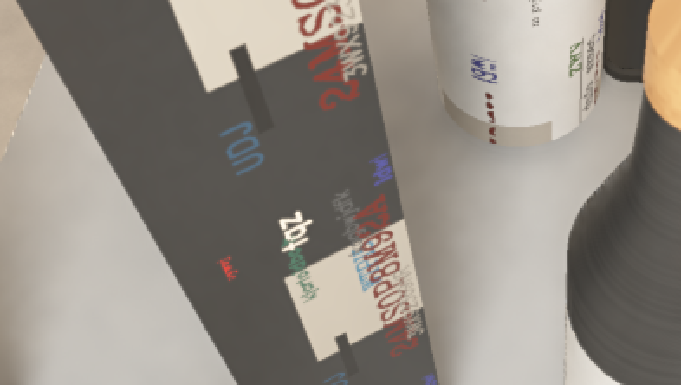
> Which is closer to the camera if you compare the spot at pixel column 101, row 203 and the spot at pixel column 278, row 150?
the spot at pixel column 278, row 150
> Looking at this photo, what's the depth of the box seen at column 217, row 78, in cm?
23.1 centimeters
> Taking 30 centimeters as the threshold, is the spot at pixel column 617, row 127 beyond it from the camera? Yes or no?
yes
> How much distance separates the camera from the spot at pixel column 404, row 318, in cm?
34.2 centimeters
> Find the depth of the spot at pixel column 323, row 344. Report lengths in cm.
33.2 centimeters
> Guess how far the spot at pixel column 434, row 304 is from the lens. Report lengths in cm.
45.9 centimeters
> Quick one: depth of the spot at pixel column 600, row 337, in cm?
29.8 centimeters
